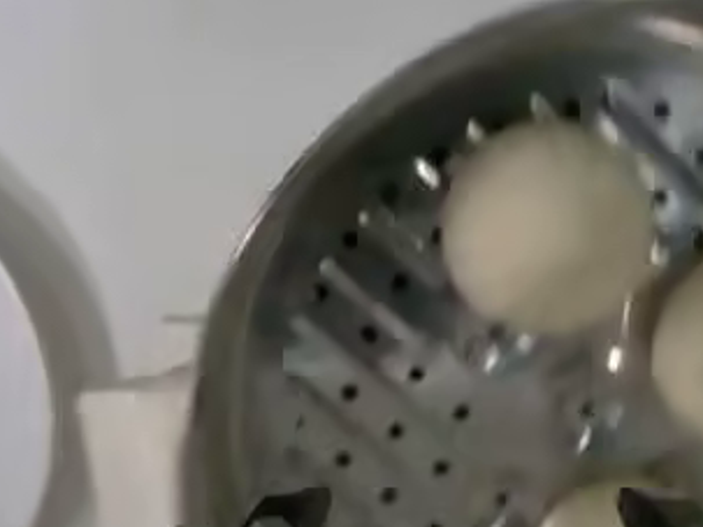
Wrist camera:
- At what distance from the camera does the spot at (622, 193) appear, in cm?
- 24.3 cm.
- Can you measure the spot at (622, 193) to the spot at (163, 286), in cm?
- Roughly 27.9 cm in a straight line.
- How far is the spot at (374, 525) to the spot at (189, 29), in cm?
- ~27.3 cm
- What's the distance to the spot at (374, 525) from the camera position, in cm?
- Its depth is about 31.0 cm.
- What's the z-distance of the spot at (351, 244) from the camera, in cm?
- Around 29.1 cm.
